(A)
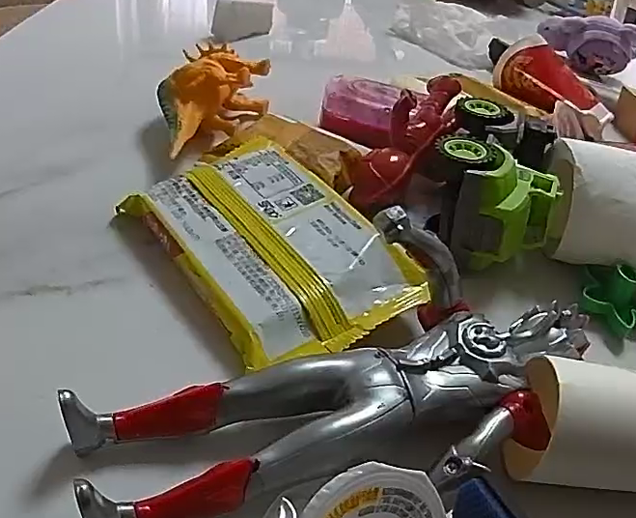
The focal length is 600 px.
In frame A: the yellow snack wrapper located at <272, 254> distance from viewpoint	21.3 cm.
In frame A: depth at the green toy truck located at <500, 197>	23.0 cm.
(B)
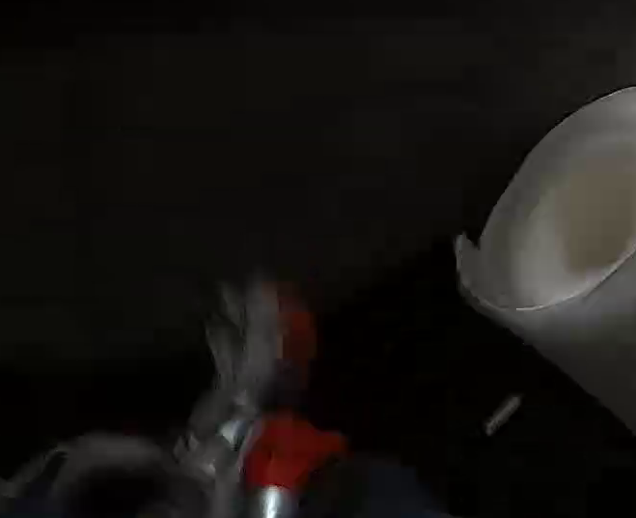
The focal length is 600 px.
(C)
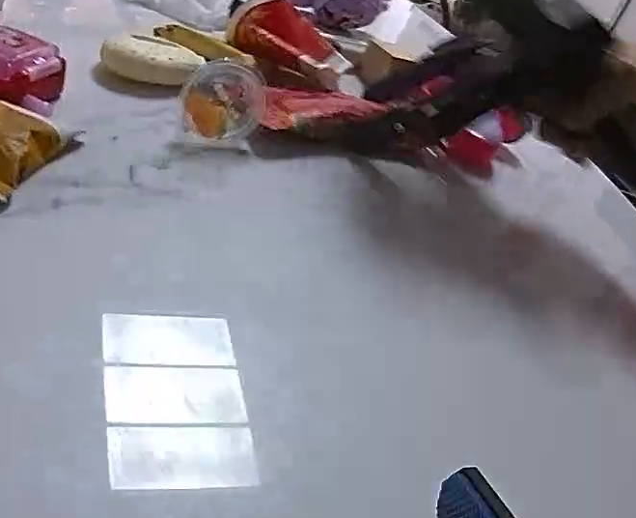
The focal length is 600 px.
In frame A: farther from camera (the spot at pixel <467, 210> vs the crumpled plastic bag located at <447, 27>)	The crumpled plastic bag located at <447, 27>.
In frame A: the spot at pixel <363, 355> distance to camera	17.3 cm.
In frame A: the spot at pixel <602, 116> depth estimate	39.5 cm.
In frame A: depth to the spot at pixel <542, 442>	15.8 cm.
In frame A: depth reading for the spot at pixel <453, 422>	17.6 cm.
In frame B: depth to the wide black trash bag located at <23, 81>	11.4 cm.
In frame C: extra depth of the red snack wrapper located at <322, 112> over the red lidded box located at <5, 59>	8.8 cm.
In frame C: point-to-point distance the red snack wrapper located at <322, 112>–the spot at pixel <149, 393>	22.6 cm.
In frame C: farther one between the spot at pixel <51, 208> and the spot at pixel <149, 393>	The spot at pixel <51, 208>.
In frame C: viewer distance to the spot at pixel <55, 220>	21.9 cm.
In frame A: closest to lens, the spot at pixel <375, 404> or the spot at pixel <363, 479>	The spot at pixel <363, 479>.
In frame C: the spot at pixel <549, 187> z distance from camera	46.7 cm.
